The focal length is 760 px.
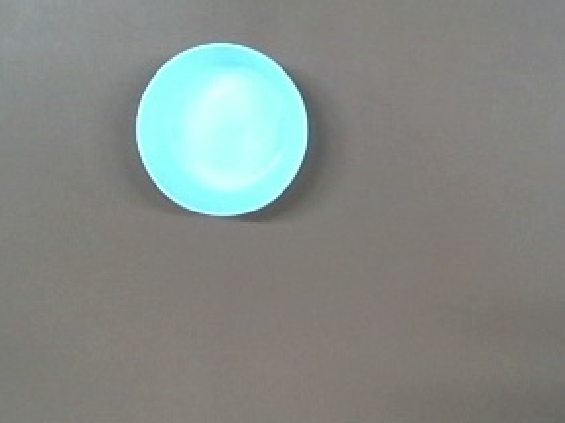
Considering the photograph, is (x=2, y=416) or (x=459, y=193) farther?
(x=2, y=416)

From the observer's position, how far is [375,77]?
1.848 ft

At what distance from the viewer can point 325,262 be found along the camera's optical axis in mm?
583

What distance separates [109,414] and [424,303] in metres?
0.265

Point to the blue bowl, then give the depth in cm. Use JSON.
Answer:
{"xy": [223, 130], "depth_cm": 56.8}

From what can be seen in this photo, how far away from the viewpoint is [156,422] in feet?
1.994

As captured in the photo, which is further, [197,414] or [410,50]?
[197,414]

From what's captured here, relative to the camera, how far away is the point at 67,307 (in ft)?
1.966

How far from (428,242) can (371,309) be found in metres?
0.067

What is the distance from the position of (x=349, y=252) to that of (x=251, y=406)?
146 mm

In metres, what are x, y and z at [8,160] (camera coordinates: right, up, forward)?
(-0.210, 0.039, 0.586)

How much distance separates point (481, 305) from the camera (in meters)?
0.581

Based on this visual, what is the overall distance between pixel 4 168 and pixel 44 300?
4.21 inches

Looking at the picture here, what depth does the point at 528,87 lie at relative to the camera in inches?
21.98

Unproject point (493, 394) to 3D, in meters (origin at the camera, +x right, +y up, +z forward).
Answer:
(0.164, -0.143, 0.589)

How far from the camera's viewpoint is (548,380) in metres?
0.585

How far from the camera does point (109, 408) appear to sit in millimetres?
608
